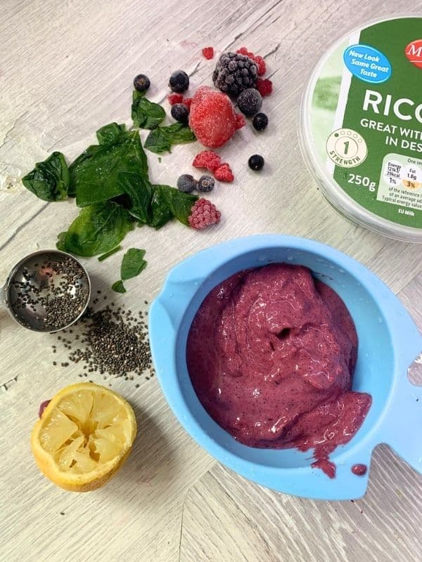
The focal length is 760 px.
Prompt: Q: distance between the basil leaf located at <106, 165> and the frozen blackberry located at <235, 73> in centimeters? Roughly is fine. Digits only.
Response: 9

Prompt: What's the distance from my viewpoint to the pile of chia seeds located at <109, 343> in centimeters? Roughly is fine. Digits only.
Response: 44

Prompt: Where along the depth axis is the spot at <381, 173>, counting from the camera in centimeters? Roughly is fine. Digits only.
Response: 42

